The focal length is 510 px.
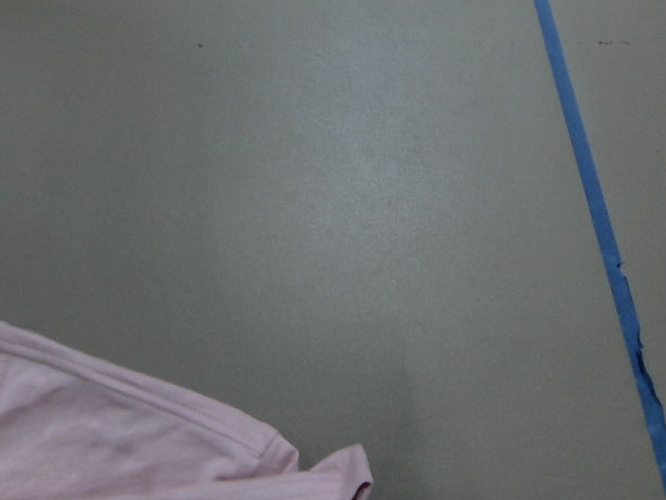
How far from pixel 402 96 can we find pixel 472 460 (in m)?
0.20

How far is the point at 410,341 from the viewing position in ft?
0.80

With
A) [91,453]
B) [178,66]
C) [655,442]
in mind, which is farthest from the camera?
[178,66]

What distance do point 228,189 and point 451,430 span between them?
160 mm

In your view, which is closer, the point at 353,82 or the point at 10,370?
the point at 10,370

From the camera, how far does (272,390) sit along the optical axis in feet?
0.76

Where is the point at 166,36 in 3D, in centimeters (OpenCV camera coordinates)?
(-9.7, -12.4, 29.6)

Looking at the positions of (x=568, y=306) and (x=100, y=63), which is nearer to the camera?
(x=568, y=306)

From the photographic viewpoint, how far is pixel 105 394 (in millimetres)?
222

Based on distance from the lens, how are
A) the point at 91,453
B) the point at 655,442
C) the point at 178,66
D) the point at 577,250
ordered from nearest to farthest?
the point at 91,453, the point at 655,442, the point at 577,250, the point at 178,66

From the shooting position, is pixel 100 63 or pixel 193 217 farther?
pixel 100 63

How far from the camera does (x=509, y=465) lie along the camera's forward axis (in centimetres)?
22.8

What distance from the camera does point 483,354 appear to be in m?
0.24

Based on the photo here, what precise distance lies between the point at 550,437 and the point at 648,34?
0.27 metres

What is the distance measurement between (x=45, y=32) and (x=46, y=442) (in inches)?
8.82

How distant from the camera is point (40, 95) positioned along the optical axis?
27.5 centimetres

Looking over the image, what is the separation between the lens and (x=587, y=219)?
27.5 centimetres

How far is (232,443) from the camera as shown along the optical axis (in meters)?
0.22

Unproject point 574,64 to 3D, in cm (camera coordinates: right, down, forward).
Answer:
(14.8, -11.4, 31.3)

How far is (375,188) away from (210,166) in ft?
0.29

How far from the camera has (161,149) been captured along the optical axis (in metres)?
0.27

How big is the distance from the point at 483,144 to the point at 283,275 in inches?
5.35

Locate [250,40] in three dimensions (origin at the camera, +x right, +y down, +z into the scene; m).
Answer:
(-0.049, -0.124, 0.300)
